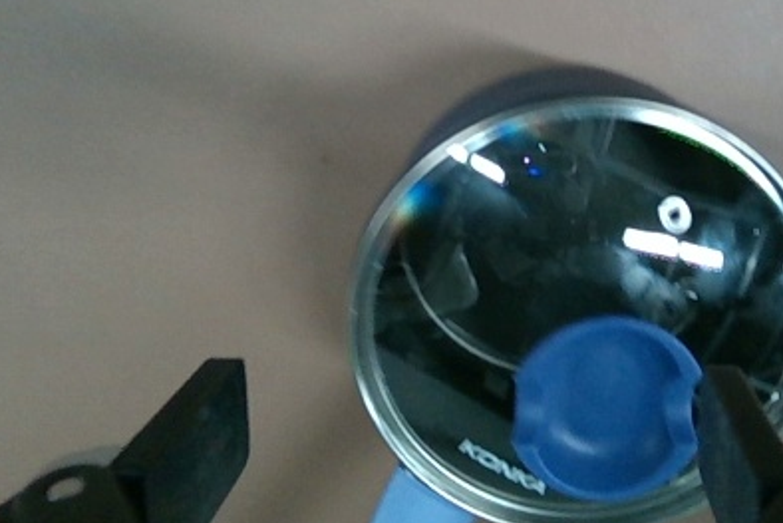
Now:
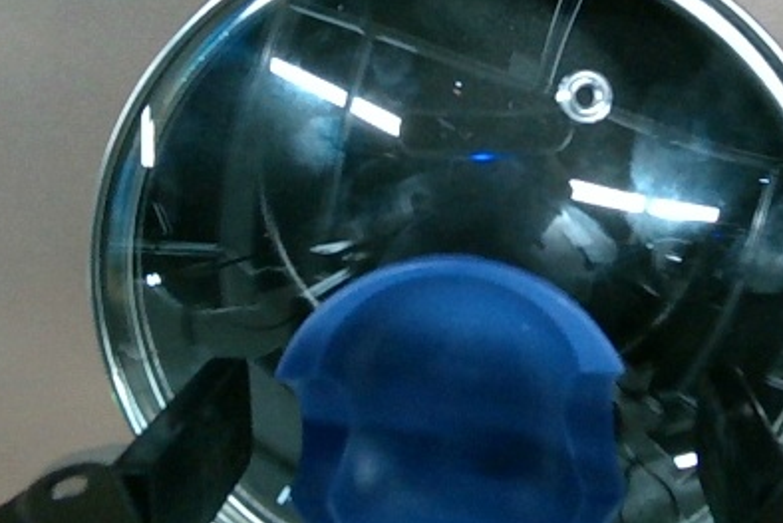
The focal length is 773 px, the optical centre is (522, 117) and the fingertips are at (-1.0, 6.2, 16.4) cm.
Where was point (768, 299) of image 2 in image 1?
[756, 322]
